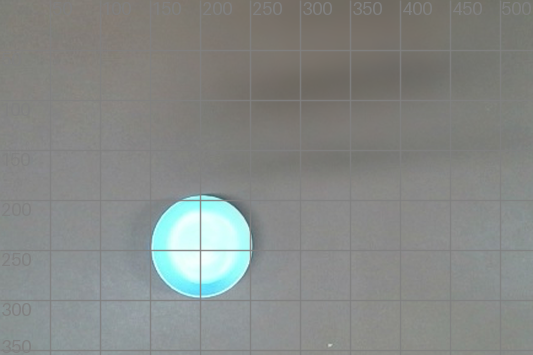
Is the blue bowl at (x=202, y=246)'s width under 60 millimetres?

nope

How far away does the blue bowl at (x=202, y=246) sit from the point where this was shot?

605 millimetres

